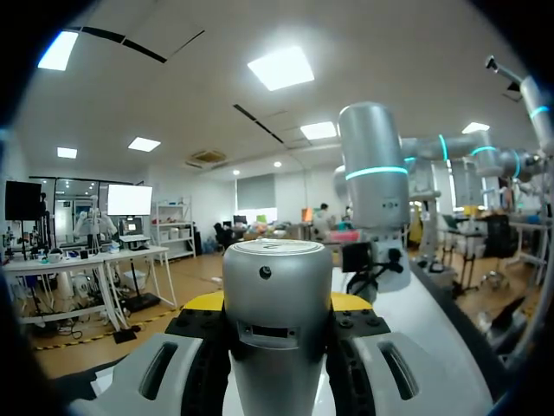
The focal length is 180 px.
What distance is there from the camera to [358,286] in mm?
229

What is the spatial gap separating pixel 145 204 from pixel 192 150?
228.5 centimetres

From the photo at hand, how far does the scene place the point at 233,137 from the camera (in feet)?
10.927

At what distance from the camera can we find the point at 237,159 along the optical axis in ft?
15.279

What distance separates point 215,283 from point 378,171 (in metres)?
2.981

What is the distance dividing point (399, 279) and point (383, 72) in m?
2.442

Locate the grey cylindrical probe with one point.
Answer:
(279, 321)

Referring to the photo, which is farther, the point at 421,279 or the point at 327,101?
the point at 327,101

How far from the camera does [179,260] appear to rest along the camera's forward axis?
4165 millimetres

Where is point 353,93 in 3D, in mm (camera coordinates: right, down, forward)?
(1012, -1693, 2012)

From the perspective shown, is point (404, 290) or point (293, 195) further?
point (293, 195)

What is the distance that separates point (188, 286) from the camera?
247.0 centimetres

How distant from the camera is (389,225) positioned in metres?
0.209

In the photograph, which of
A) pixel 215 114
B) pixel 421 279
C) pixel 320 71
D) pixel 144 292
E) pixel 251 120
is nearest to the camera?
pixel 421 279

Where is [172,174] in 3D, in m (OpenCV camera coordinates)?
(-3.118, -1.139, 4.534)

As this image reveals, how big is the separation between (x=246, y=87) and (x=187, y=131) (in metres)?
1.516

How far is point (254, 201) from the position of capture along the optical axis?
5.958 m

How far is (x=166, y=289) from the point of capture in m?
2.222
